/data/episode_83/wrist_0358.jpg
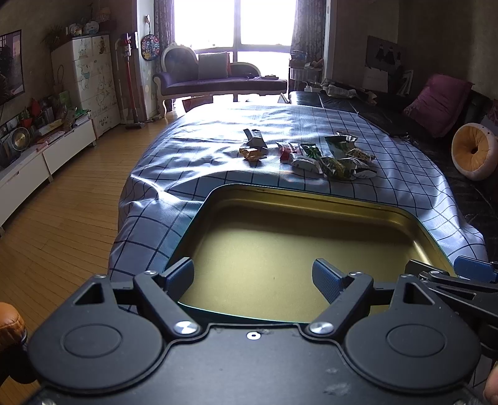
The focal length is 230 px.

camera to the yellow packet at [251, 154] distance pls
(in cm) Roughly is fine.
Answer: 41 centimeters
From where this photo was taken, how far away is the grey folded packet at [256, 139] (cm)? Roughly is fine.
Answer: 45 centimeters
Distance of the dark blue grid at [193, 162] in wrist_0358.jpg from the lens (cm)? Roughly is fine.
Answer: 41 centimeters
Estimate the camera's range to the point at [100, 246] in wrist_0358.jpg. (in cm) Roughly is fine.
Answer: 100 centimeters
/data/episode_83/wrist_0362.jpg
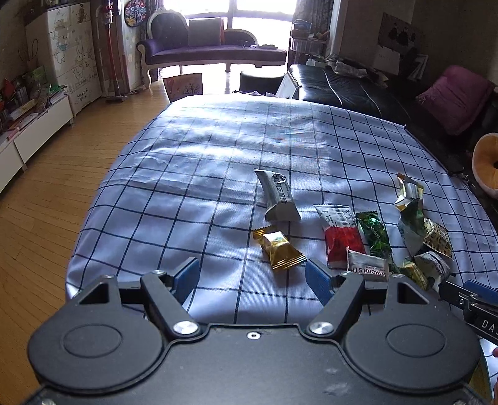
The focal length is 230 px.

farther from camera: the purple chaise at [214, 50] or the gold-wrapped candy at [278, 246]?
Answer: the purple chaise
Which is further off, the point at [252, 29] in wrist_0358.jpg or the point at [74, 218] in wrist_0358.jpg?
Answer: the point at [252, 29] in wrist_0358.jpg
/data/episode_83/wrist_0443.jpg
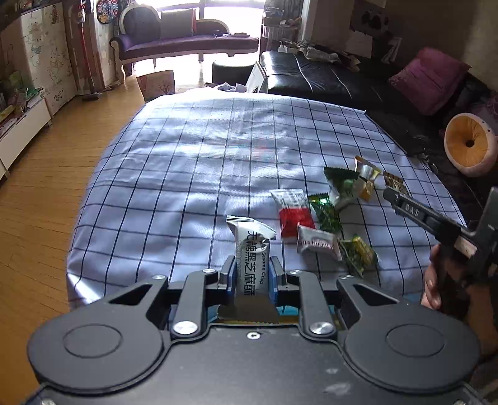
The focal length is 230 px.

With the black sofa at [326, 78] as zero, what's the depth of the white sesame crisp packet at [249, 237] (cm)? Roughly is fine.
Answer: -124 centimeters
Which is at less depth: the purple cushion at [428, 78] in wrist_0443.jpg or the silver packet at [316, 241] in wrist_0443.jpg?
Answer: the silver packet
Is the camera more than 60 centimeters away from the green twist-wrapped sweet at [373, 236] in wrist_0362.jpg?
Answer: no
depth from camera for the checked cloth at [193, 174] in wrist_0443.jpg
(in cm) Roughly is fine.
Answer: 33 centimeters
